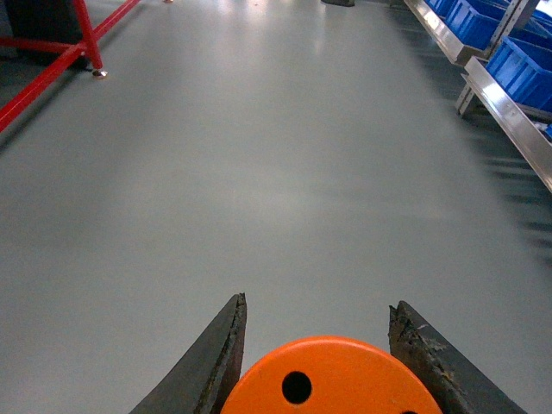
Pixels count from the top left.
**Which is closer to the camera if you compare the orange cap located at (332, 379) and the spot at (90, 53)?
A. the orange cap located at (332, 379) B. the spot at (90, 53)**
A.

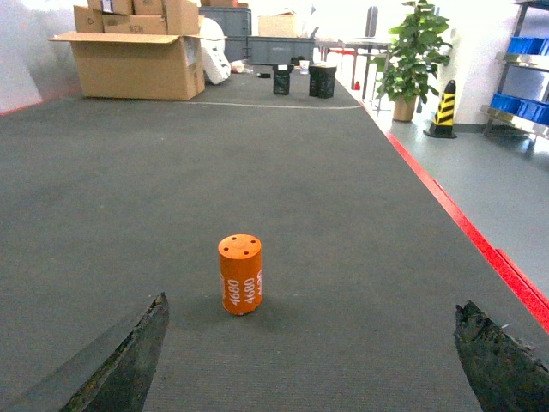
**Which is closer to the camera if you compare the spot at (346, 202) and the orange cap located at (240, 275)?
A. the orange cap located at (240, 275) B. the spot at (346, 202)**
A.

